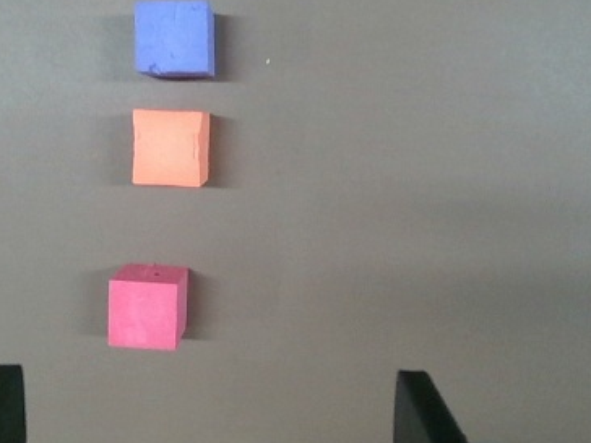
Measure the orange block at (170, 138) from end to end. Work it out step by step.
Real size ≈ 6.3 cm
Edges: (169, 185), (172, 111)
Size in pixels = √((172 - 169)² + (185 - 111)²) = 74 px
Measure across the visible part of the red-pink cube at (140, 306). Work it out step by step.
Real size ≈ 6.6 cm
Edges: (110, 305), (186, 308)
Size in pixels = √((186 - 110)² + (308 - 305)²) = 76 px
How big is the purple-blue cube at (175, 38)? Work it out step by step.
Real size ≈ 6.5 cm
Edges: (135, 38), (213, 38)
Size in pixels = 213 - 135 = 78 px
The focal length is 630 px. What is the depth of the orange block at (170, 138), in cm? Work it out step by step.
Distance from the camera = focal length × real size / size in pixels = 630 × 6.3 / 74 = 53.6 cm
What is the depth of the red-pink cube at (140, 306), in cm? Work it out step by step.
Distance from the camera = focal length × real size / size in pixels = 630 × 6.6 / 76 = 54.7 cm
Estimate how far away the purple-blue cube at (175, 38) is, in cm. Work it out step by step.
Distance from the camera = focal length × real size / size in pixels = 630 × 6.5 / 78 = 52.5 cm
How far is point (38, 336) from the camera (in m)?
0.61
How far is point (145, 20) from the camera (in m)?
0.52
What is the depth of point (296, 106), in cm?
58.2
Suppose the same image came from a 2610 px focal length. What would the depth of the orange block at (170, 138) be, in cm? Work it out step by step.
Distance from the camera = focal length × real size / size in pixels = 2610 × 6.3 / 74 = 222.2 cm
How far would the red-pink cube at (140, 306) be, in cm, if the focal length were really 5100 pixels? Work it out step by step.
Distance from the camera = focal length × real size / size in pixels = 5100 × 6.6 / 76 = 442.9 cm
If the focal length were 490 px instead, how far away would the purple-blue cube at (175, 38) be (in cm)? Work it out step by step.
Distance from the camera = focal length × real size / size in pixels = 490 × 6.5 / 78 = 40.8 cm
